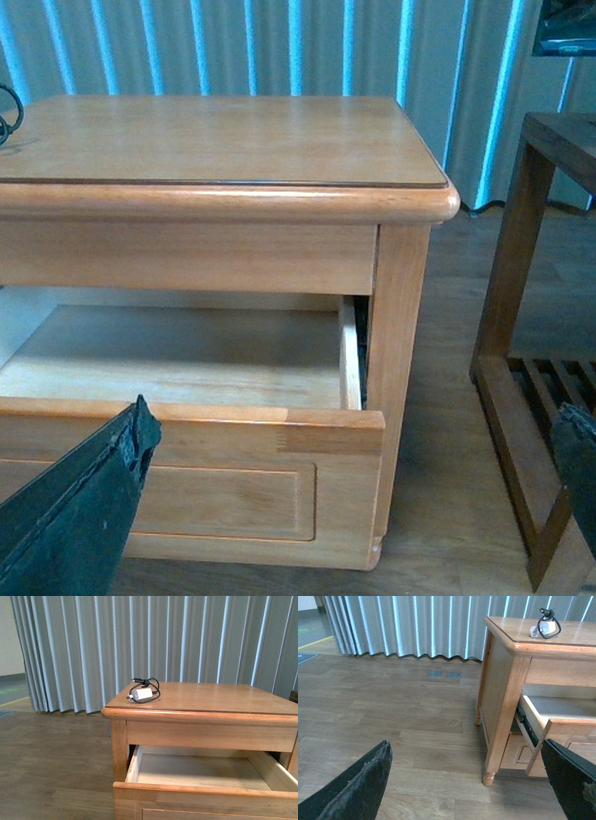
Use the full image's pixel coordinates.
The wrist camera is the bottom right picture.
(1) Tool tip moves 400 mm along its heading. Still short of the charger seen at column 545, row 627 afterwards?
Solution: no
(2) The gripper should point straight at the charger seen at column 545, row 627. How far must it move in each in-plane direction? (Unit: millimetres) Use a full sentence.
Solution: In the plane perpendicular to the gripper's axis, the tool must move to align with the charger seen at column 545, row 627 by 199 mm to the right and 25 mm up.
